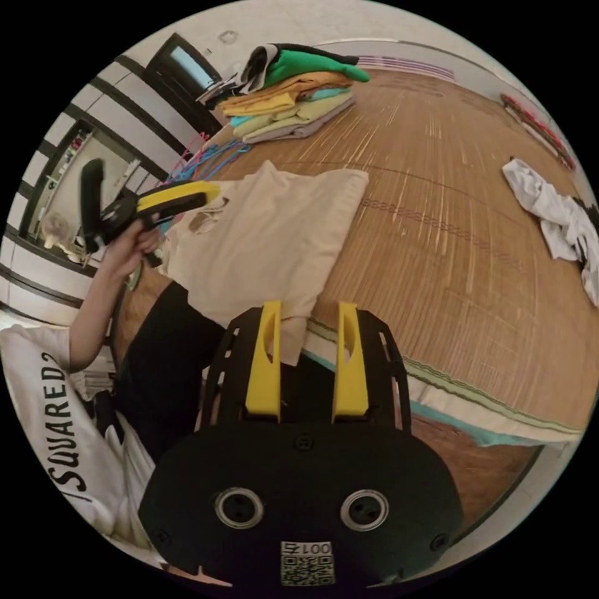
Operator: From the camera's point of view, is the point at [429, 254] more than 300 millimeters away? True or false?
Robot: false
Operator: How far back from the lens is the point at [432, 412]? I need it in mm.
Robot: 156 millimeters
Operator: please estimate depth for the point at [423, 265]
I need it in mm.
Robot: 197 millimeters
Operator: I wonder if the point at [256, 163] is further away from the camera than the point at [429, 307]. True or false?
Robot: true
